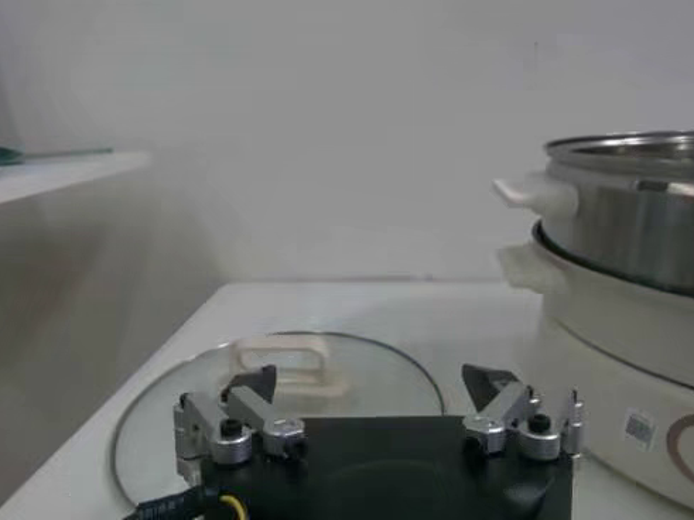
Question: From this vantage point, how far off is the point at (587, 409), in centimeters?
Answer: 32.3

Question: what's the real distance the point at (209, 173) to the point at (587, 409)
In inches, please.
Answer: 22.2

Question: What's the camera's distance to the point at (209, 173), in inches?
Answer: 26.8

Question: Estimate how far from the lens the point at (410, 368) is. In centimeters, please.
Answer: 46.6

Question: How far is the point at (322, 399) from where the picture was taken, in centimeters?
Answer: 41.1

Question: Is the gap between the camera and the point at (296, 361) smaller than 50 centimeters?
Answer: Yes

